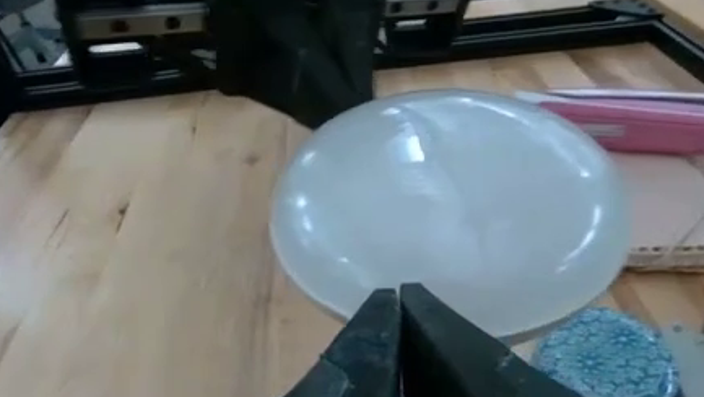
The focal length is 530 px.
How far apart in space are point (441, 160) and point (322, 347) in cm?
18.2

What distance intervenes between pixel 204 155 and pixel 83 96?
19.7cm

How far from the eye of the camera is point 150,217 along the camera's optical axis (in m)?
0.410

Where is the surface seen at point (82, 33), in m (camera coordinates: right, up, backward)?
(-0.099, 0.060, -0.195)

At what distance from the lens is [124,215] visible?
1.355ft

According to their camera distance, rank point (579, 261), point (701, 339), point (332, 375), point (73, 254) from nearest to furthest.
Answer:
1. point (332, 375)
2. point (579, 261)
3. point (701, 339)
4. point (73, 254)

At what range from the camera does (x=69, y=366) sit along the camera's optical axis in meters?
0.302

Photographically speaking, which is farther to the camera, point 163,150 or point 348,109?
point 163,150

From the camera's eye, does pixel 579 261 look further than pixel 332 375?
Yes

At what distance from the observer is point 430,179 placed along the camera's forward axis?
14.7 cm

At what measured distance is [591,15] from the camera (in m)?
0.612

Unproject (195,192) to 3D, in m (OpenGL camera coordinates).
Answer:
(-0.128, 0.004, -0.431)

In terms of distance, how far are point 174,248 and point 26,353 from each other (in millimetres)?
112

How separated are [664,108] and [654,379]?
25.7cm

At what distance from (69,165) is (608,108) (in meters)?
0.461

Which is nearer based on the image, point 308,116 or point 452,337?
point 452,337

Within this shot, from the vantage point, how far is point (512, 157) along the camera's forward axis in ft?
0.493

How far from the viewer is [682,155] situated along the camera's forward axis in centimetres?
40.2

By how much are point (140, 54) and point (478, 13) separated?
532 mm

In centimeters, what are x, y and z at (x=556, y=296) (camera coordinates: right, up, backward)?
(4.7, -2.3, -12.2)

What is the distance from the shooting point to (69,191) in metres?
0.445

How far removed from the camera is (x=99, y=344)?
1.031 ft

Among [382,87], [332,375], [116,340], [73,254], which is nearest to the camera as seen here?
[332,375]
